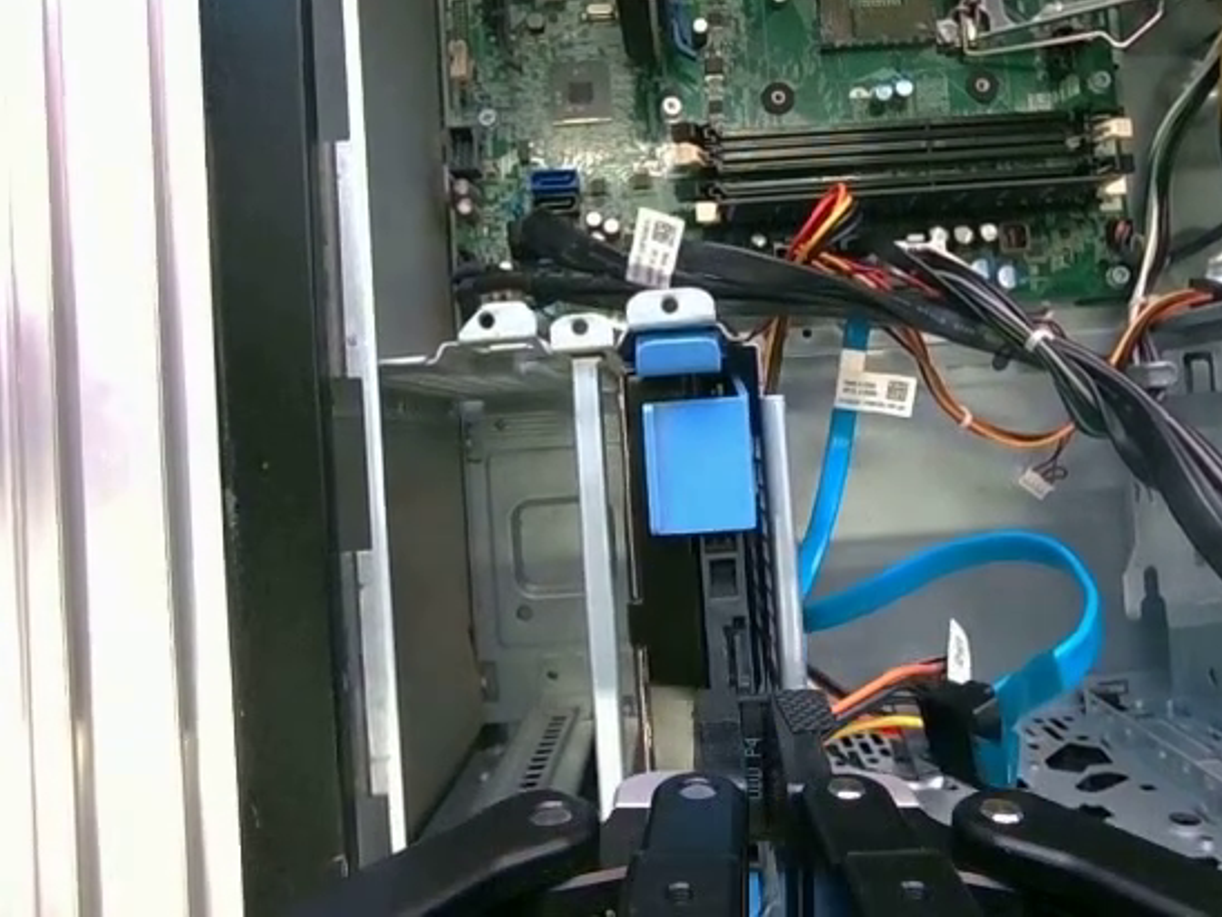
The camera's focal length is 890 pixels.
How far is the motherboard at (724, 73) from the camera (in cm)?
32.2
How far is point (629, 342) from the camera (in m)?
0.180
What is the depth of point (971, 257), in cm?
31.5
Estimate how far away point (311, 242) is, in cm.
15.8
